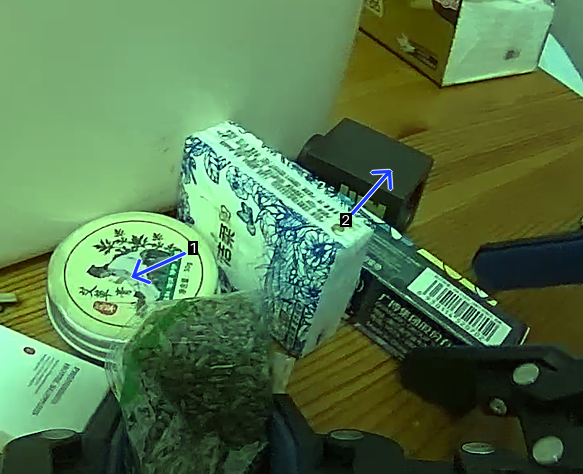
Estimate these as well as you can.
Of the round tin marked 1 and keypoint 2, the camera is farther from keypoint 2.
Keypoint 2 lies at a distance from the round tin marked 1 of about 4 inches.
